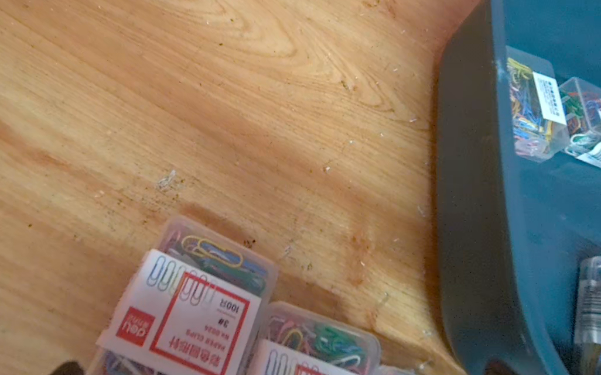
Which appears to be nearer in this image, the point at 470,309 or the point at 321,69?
the point at 470,309

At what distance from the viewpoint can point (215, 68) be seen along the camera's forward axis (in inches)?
8.61

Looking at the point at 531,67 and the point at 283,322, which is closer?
the point at 283,322

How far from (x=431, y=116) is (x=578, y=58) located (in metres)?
0.128

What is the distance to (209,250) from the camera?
161 mm

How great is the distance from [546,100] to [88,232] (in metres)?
0.282

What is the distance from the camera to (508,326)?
15.4cm

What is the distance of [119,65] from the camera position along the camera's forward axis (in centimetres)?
19.9

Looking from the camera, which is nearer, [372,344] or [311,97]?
[372,344]

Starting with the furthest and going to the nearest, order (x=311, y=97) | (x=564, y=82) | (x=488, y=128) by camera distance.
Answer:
1. (x=564, y=82)
2. (x=311, y=97)
3. (x=488, y=128)

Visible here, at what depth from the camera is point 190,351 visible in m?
0.145

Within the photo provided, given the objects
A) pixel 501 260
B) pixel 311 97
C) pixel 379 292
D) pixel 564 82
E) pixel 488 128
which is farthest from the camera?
pixel 564 82

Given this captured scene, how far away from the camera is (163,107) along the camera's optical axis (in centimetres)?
20.0

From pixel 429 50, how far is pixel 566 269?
0.160 m

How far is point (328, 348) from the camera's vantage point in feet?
0.543

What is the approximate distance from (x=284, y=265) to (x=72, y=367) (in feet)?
0.370

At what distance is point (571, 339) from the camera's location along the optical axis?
0.775 feet

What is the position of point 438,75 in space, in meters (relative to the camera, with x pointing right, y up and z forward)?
(0.098, 0.076, 0.281)

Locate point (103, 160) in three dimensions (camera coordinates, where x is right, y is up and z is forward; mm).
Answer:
(-93, 13, 181)

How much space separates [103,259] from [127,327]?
40 millimetres

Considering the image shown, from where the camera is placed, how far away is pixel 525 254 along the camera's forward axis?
156 millimetres

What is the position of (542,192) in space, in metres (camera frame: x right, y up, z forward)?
(0.159, -0.002, 0.269)

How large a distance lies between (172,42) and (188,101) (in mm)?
36
